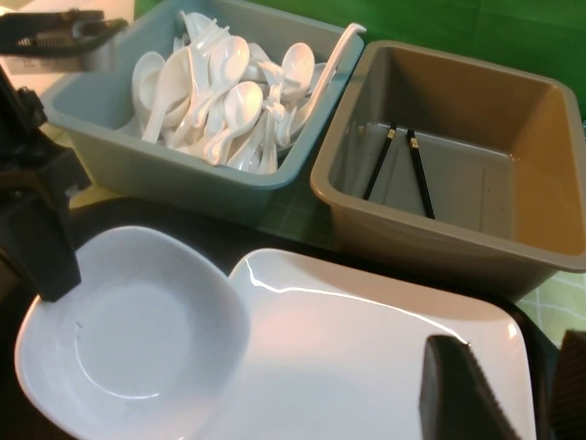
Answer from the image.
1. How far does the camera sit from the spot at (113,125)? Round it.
Approx. 22 inches
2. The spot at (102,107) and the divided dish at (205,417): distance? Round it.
The camera can't see the divided dish from here.
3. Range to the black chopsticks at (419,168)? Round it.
Approx. 24 inches
